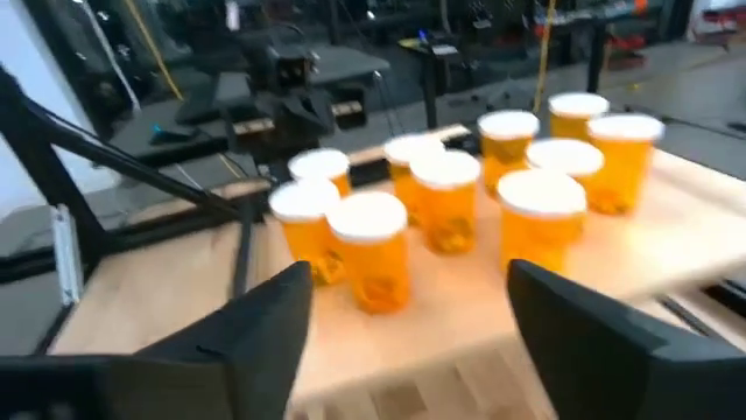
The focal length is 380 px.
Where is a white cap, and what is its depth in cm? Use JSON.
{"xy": [366, 219], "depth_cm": 22.0}
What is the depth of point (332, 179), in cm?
29.2
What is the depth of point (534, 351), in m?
0.092
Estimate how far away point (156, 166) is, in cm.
98.9
